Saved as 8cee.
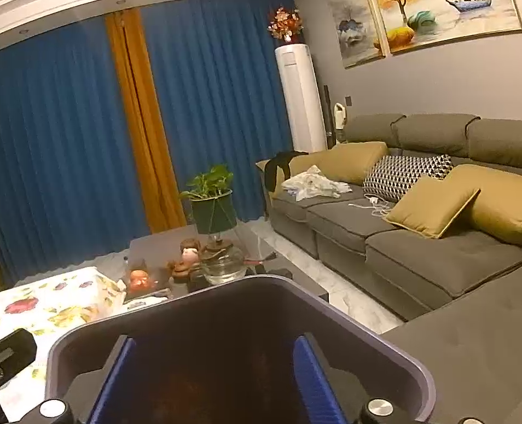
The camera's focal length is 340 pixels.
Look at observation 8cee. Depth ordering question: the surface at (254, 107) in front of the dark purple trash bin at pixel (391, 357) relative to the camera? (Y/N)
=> N
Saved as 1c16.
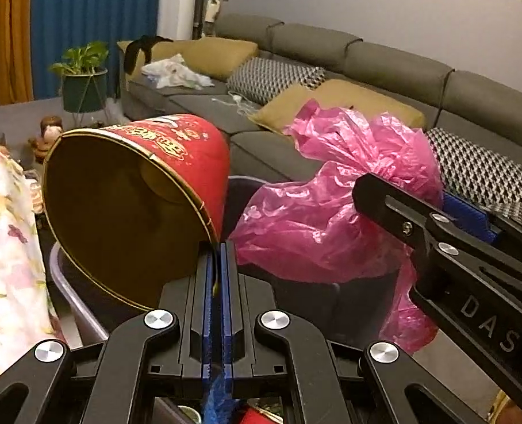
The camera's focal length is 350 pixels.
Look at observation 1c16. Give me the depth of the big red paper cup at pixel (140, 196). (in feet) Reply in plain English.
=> It's roughly 0.5 feet from the lens.
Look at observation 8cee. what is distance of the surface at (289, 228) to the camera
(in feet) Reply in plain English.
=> Estimated at 8.2 feet.
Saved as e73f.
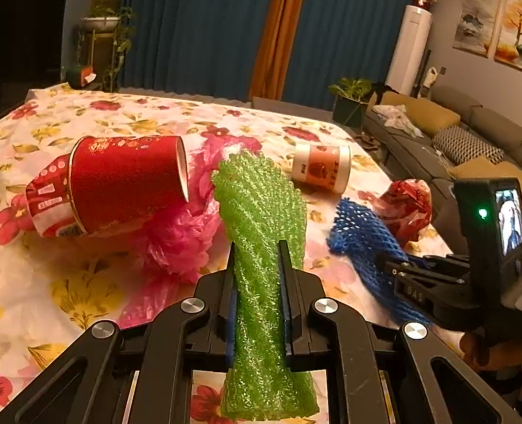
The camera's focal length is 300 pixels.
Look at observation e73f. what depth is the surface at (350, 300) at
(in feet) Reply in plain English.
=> Approximately 0.8 feet.
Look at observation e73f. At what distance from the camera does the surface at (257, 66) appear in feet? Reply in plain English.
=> 9.7 feet, roughly.
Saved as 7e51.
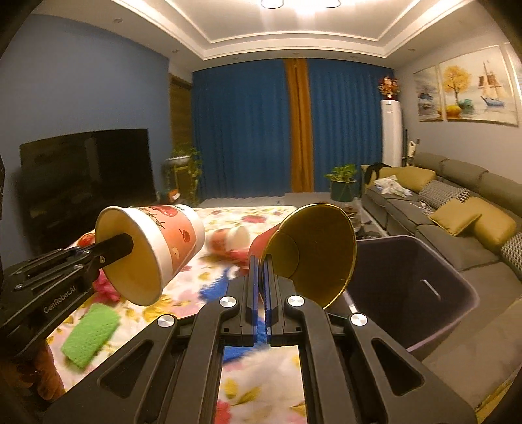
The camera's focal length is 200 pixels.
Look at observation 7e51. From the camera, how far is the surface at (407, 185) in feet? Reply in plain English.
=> Its depth is about 6.6 feet.
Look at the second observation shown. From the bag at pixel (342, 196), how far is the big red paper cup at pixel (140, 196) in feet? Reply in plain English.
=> About 0.3 feet apart.
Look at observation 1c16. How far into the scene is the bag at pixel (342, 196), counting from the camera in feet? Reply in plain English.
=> It's 0.6 feet away.
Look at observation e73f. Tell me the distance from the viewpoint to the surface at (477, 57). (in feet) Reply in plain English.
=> Around 6.6 feet.
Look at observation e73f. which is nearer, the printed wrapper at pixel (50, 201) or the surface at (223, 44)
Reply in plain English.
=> Looks like the printed wrapper at pixel (50, 201).
